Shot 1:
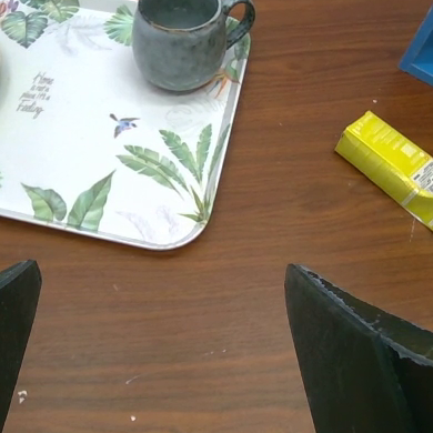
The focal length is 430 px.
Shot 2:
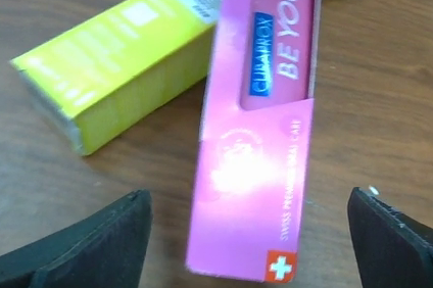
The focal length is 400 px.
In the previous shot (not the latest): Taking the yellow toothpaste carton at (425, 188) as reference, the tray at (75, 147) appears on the left side in the photo.
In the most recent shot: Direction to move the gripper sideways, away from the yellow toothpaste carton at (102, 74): right.
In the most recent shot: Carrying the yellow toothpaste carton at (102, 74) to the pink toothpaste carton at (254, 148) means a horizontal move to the right in the frame.
